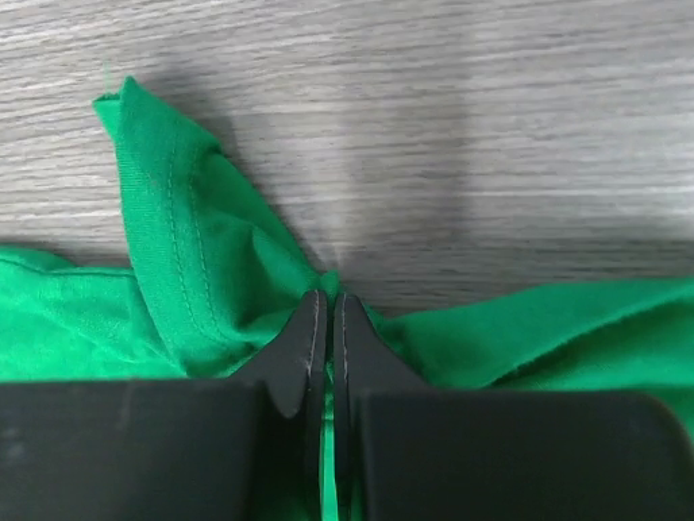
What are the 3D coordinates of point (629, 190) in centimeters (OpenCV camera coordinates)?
(6.8, -1.7, 12.7)

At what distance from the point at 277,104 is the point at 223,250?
0.142 feet

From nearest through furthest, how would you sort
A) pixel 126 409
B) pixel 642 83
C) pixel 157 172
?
pixel 126 409, pixel 642 83, pixel 157 172

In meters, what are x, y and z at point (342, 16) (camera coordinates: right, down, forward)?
(-0.001, -0.063, 0.134)

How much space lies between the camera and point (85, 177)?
0.565 ft

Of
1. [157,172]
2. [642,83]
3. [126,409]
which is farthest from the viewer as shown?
[157,172]

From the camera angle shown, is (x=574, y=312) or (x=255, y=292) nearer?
(x=574, y=312)

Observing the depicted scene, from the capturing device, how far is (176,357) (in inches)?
6.14

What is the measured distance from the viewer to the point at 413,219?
0.474 ft

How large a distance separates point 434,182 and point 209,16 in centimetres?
7.7

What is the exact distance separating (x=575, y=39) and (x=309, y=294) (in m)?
0.089

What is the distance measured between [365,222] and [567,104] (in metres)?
0.059

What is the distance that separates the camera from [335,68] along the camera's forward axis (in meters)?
0.138

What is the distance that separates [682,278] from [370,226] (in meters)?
0.078

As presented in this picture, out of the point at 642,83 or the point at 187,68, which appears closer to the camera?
the point at 642,83

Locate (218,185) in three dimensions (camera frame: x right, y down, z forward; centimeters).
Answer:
(-3.6, -2.1, 14.7)

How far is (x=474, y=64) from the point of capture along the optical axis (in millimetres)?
129

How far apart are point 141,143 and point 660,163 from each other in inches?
5.14

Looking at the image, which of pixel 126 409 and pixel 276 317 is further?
pixel 276 317

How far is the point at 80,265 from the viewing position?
184 millimetres

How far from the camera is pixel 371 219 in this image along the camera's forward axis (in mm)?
148

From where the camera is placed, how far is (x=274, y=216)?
153mm

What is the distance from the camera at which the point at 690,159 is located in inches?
4.79
